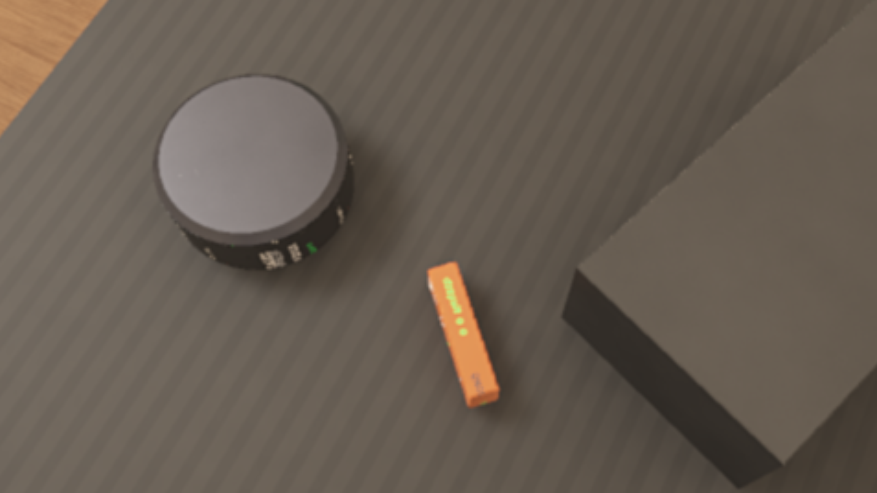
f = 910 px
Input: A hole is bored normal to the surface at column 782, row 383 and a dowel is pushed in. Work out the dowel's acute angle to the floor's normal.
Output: About 0°
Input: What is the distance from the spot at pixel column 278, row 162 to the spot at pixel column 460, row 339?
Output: About 11.0 cm
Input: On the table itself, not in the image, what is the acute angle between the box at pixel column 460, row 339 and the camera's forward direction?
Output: About 13°
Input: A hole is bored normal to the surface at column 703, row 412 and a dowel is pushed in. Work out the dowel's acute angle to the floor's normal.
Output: About 90°
